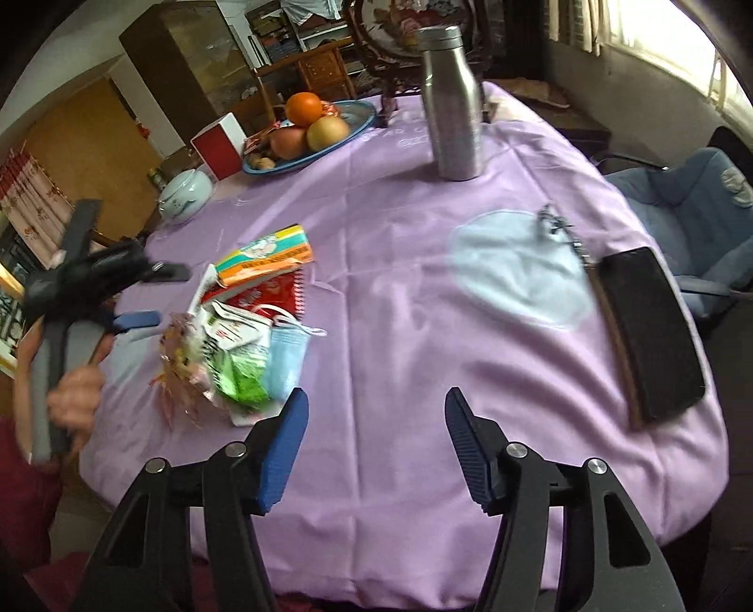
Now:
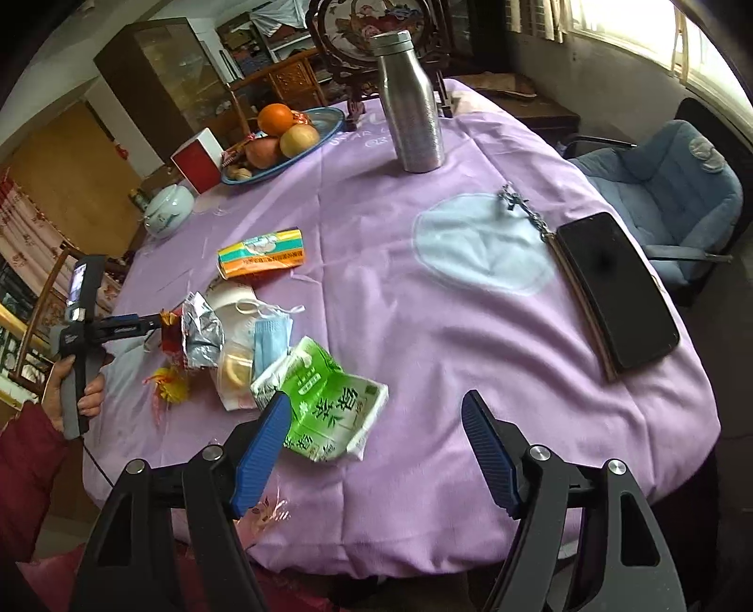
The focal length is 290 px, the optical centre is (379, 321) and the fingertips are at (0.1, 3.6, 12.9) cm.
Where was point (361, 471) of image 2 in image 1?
[376, 505]
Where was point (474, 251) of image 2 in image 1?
[513, 276]
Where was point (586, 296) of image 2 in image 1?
[622, 337]
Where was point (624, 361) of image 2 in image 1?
[652, 410]
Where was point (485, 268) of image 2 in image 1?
[524, 297]
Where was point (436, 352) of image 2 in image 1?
[467, 387]
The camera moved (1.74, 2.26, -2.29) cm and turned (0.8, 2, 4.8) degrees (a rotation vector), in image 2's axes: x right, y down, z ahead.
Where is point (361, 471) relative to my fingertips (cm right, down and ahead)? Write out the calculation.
Same point in image 1: (376, 505)
Lens distortion: too large to triangulate
Estimated depth ≈ 20.6 cm
Right of the camera ≈ -1.4 cm
Down from the camera ≈ 11.7 cm
Offset = (right, down, depth) − fingertips = (-1.4, 11.7, 20.6) − (0.1, 3.6, 12.9) = (-1.5, 8.1, 7.7) cm
Between the fingers? no
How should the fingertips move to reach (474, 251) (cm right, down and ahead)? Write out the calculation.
Same point in image 1: (513, 276)
Lens distortion: too large to triangulate
Estimated depth ≈ 28.1 cm
Right of the camera ≈ 9.7 cm
Down from the camera ≈ -7.2 cm
Offset = (right, down, depth) − fingertips = (9.7, -7.2, 28.1) − (0.1, 3.6, 12.9) = (9.6, -10.8, 15.2) cm
Between the fingers? no
